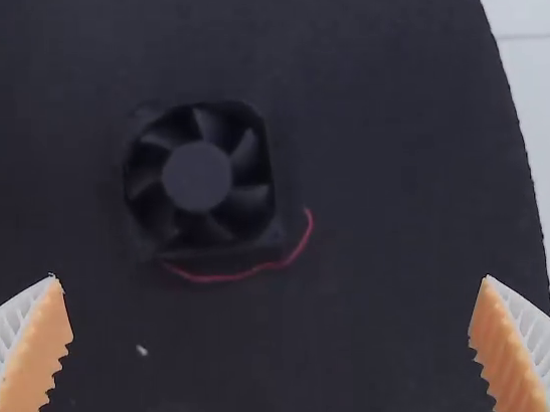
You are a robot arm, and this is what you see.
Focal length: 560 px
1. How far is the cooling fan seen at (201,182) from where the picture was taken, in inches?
12.9 in.
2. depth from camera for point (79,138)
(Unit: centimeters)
That's 36.2 cm.
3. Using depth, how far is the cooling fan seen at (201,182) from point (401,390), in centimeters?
That's roughly 18.6 cm.
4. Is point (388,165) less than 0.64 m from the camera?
yes
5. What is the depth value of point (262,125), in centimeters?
Its depth is about 33.2 cm.
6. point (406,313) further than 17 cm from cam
yes
